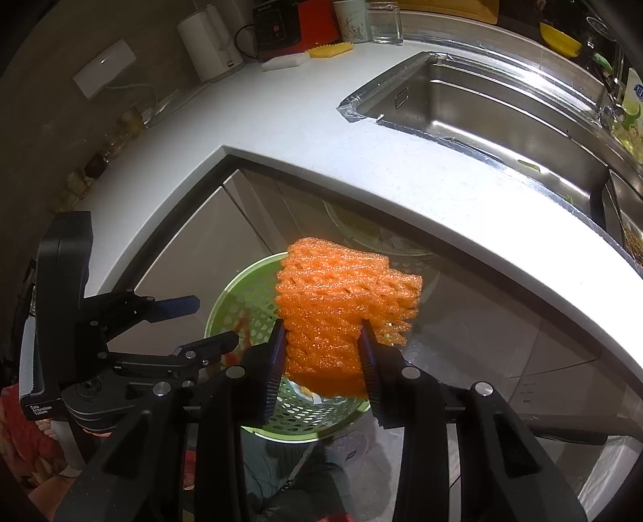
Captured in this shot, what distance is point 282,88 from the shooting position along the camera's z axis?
0.35 m

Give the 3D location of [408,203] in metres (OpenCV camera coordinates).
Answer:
(0.067, -0.046, 0.177)

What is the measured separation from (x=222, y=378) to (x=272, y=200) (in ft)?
1.10

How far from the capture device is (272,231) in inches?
18.73

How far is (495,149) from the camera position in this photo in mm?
432

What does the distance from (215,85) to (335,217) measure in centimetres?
59.1

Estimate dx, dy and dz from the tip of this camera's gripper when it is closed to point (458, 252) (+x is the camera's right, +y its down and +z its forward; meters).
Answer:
(0.117, -0.046, 0.060)

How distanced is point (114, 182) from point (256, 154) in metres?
0.40

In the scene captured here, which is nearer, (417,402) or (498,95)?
(417,402)

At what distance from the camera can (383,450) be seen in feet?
2.26

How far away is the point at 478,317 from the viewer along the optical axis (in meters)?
0.24

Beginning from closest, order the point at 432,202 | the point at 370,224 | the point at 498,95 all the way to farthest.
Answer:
the point at 432,202 < the point at 370,224 < the point at 498,95

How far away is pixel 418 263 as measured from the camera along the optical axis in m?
0.25

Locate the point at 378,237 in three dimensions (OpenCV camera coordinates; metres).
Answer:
(0.062, -0.029, 0.261)

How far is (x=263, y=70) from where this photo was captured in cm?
46.0

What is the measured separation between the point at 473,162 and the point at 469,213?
65 mm

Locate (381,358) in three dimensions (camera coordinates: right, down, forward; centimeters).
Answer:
(2.2, 3.5, 8.4)

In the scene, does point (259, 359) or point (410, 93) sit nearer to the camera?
point (259, 359)

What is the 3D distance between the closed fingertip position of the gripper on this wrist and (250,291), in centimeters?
28.8

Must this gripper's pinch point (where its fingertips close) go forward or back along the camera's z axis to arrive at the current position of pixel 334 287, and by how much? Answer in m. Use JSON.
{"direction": "back", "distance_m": 0.019}

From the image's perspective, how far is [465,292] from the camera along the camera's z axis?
0.23m

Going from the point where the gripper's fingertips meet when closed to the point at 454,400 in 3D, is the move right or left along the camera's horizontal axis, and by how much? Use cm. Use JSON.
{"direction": "right", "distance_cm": 4.3}

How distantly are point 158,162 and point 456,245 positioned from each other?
445mm

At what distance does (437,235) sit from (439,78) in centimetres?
49.9

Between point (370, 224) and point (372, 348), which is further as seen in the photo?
point (370, 224)

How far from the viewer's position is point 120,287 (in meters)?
0.26

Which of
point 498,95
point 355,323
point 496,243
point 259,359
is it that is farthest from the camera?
point 498,95
